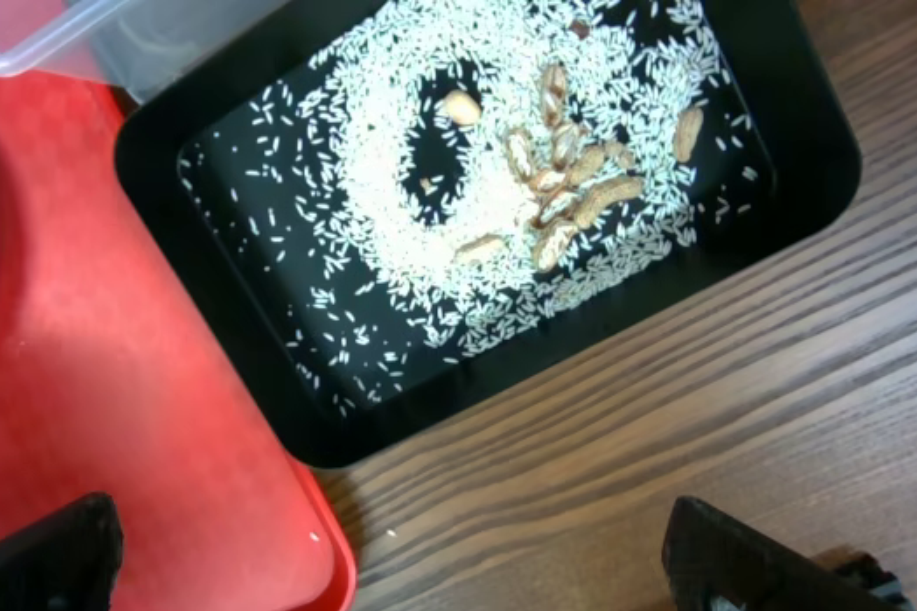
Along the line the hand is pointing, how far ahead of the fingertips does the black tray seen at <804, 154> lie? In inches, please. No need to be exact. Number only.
7
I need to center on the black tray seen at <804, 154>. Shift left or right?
right
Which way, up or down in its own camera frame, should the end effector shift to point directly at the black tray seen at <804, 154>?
up
